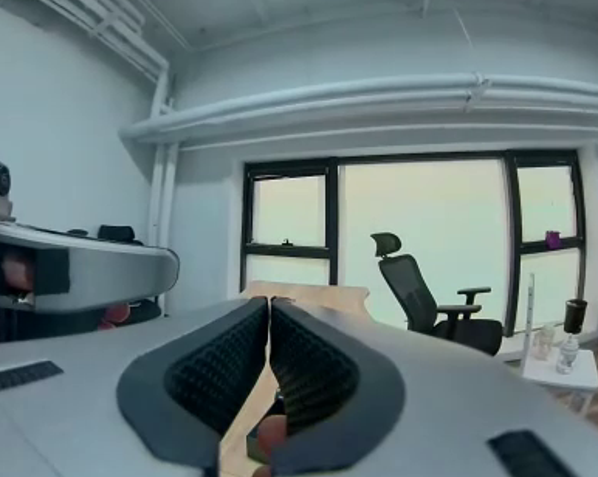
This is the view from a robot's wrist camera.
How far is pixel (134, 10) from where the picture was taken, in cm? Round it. Approximately 106 cm.
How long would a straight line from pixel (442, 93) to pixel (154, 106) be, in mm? Close to 2383 mm.
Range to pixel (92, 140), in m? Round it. Approximately 1.42 m.
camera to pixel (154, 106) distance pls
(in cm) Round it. It's roughly 165 cm from the lens.
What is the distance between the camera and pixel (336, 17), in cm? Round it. Around 154 cm.
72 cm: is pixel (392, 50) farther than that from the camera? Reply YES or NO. YES.
